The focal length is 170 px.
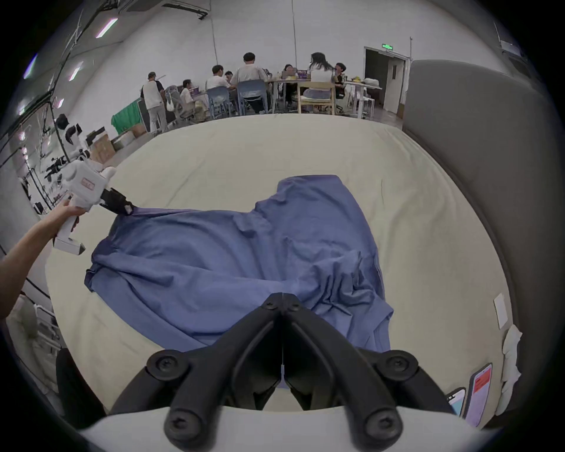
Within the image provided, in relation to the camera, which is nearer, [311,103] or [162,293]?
[162,293]

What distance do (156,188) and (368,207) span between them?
0.620 metres

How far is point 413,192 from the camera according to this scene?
0.357 m

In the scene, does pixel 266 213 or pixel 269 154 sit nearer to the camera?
pixel 266 213

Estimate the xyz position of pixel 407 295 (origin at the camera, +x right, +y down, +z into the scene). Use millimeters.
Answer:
(196, 108, 202)

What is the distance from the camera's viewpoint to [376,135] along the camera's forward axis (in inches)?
25.29

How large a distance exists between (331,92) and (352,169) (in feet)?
8.010

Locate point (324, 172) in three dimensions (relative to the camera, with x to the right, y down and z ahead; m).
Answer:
(0.112, -0.145, 0.423)

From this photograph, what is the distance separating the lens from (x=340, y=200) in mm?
314

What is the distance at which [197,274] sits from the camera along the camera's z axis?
23.1 cm

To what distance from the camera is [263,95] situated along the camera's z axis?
224.2 cm

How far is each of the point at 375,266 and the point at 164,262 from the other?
1.160 feet

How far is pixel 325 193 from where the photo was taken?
0.328 meters

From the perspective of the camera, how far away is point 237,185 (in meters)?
0.405

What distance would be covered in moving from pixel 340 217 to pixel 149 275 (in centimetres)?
36.3

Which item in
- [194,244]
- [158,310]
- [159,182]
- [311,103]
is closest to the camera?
[158,310]

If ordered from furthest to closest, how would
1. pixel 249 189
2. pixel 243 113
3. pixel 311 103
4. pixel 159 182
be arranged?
pixel 243 113 → pixel 311 103 → pixel 159 182 → pixel 249 189

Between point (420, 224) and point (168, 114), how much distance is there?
6149 mm

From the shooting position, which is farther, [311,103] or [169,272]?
[311,103]

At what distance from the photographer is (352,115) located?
292.6cm

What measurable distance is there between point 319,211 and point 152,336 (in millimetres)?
365

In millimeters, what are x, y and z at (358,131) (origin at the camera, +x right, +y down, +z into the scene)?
(369, -462, 678)

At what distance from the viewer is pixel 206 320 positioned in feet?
0.626
